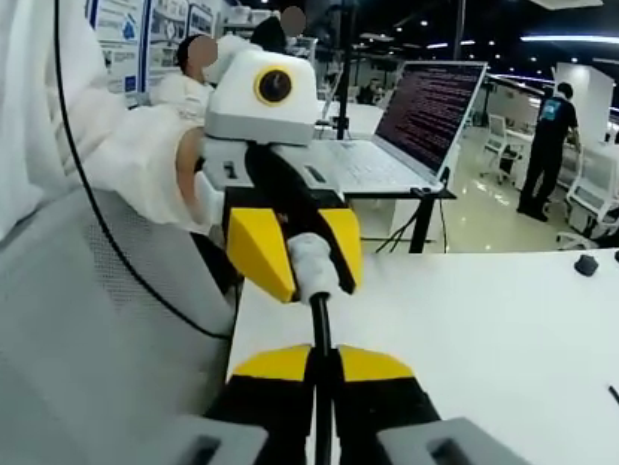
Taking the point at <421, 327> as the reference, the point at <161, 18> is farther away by 1676 millimetres.
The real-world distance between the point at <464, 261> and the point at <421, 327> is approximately 238 millimetres.
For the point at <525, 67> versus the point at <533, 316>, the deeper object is the point at <525, 67>.
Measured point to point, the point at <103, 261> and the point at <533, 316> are 611 millimetres apart.
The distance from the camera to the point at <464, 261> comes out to 590 millimetres.
